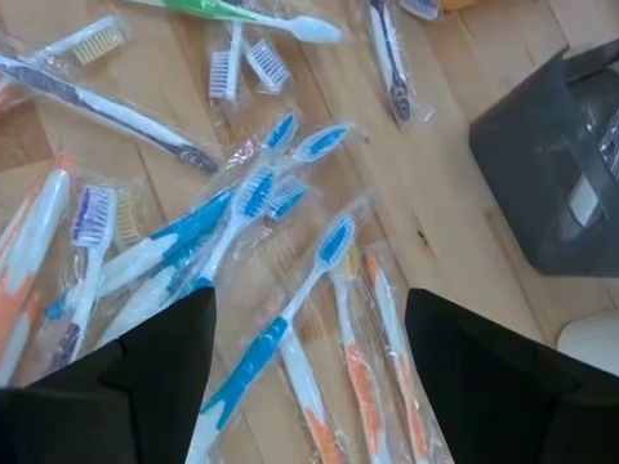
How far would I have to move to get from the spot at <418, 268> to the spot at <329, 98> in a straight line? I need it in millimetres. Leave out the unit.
123
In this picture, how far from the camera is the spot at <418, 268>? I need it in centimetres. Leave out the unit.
27.1
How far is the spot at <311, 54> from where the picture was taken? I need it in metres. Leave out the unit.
0.275
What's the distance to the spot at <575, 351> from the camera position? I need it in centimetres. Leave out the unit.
27.8
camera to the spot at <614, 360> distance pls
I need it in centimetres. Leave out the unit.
25.4
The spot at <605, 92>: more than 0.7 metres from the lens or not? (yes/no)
No
